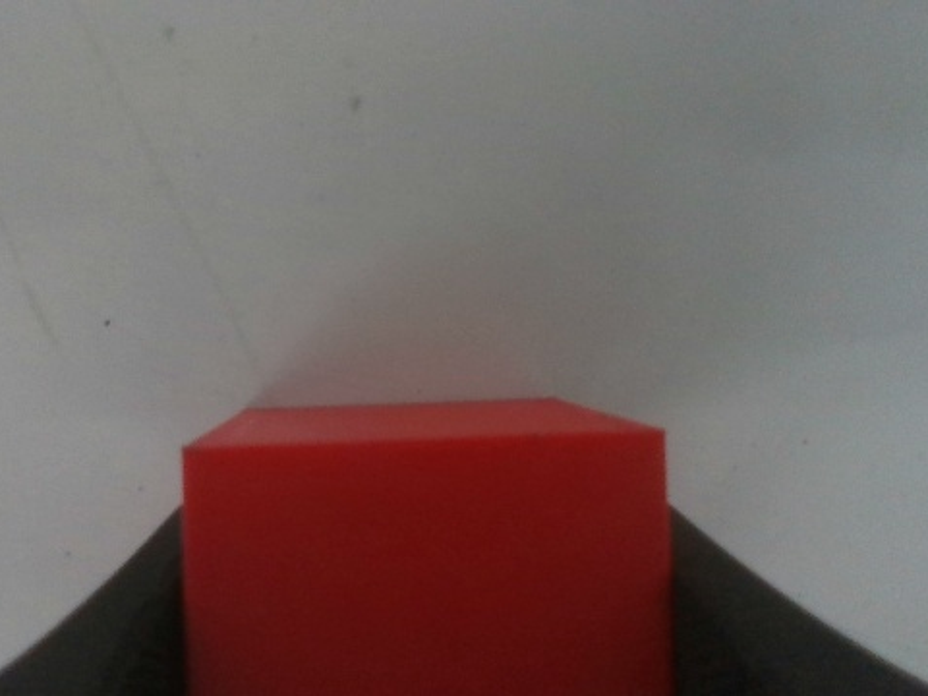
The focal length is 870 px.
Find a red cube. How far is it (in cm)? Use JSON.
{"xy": [428, 542], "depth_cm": 9.4}
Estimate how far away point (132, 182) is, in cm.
13.9
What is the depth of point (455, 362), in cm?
14.9
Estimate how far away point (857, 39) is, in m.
0.16
